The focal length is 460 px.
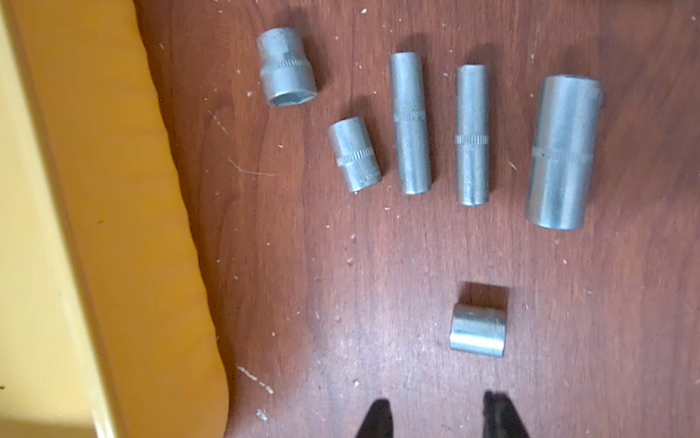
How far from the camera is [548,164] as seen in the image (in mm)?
134

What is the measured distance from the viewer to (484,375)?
17.4cm

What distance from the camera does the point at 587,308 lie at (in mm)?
154

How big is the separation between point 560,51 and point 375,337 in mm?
122

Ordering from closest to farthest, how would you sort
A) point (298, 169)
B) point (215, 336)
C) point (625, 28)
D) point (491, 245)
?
1. point (625, 28)
2. point (491, 245)
3. point (298, 169)
4. point (215, 336)

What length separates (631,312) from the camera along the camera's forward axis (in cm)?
14.8

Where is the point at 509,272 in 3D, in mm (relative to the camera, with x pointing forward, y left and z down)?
(162, -59, 19)

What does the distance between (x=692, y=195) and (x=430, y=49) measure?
0.102 meters

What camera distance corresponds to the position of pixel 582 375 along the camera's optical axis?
0.159 meters

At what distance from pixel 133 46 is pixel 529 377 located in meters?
0.190

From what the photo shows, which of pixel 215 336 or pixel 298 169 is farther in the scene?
pixel 215 336

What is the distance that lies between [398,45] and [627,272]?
0.366 ft

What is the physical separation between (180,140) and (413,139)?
0.328ft

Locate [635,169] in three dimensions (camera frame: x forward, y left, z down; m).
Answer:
(0.138, -0.097, -0.015)

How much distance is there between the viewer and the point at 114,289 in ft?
0.526

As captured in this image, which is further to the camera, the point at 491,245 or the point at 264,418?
the point at 264,418

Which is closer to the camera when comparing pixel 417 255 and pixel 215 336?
pixel 417 255

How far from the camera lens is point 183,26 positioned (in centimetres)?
19.2

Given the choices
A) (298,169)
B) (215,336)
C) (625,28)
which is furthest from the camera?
(215,336)

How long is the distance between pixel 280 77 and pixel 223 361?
4.65 inches

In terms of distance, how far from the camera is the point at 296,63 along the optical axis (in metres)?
0.164

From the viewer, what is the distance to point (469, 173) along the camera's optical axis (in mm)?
152

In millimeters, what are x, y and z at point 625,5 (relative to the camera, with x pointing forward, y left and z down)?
(129, -90, -65)
